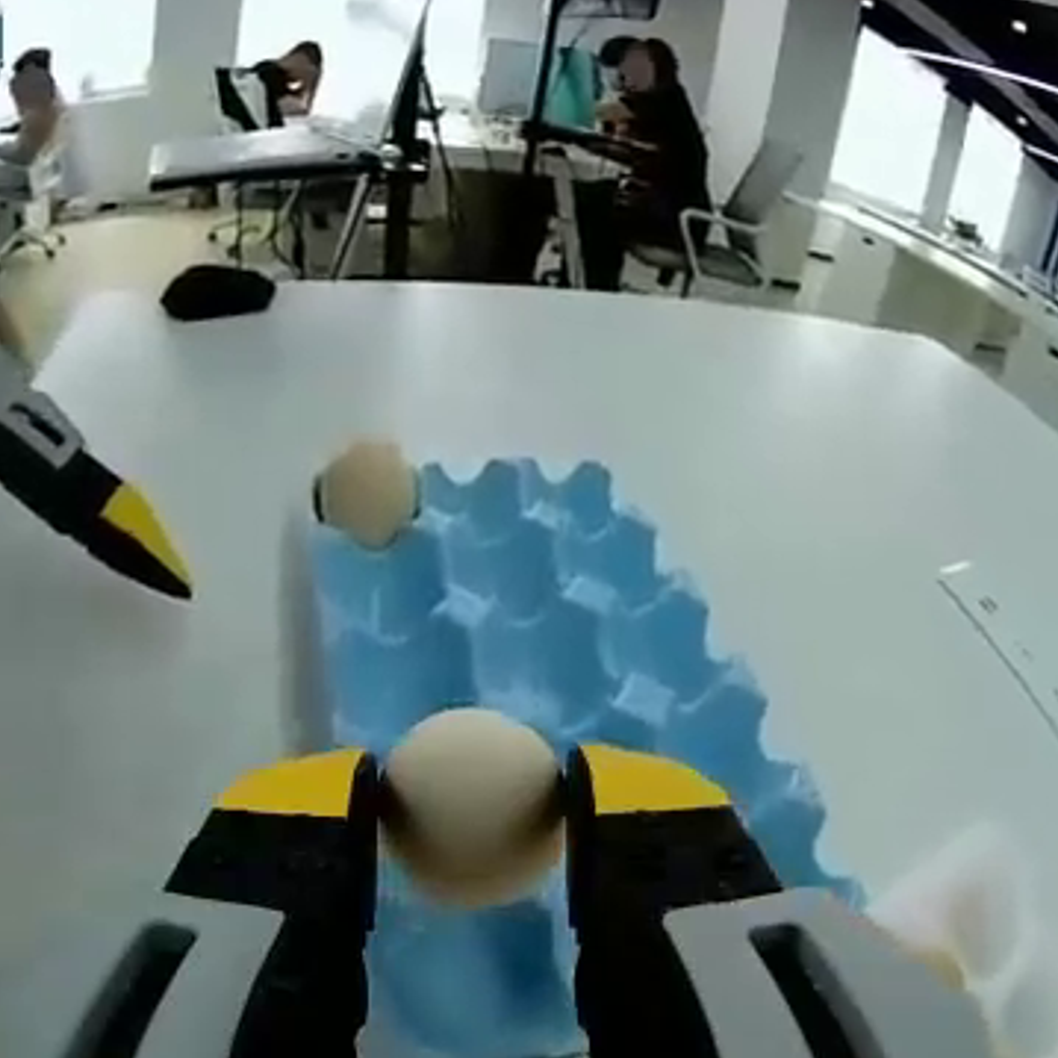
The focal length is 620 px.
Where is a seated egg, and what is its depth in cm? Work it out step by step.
Pixel: (369, 490)
Opposite edges: (365, 440), (365, 546)
Apparent span = 546 - 440 = 106 px
Real span: about 4.4 cm
Depth = focal length * real span / apparent span = 620 * 4.4 / 106 = 25.7 cm
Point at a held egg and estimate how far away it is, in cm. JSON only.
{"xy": [470, 800], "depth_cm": 10.0}
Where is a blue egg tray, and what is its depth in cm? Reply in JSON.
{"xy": [549, 617], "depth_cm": 21.4}
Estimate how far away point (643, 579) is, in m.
0.25
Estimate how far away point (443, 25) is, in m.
3.56
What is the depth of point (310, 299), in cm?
52.7
